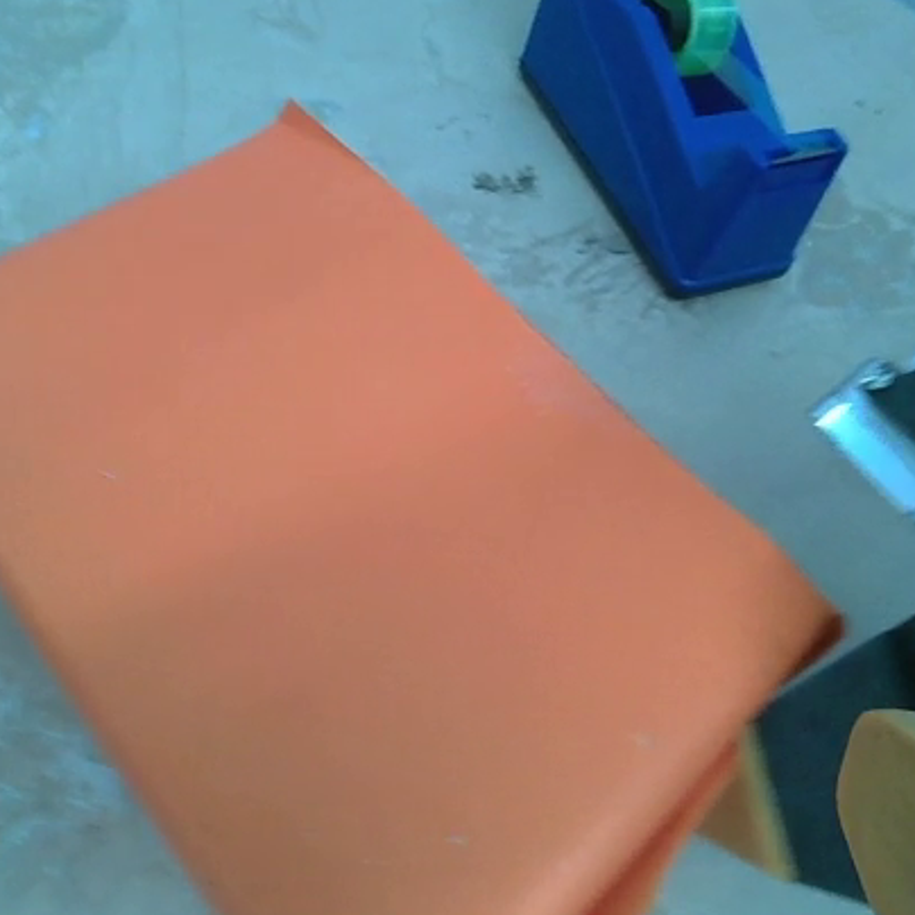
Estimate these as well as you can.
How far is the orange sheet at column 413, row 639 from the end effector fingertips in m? 0.103
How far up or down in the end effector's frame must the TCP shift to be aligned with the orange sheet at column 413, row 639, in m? down by 0.055
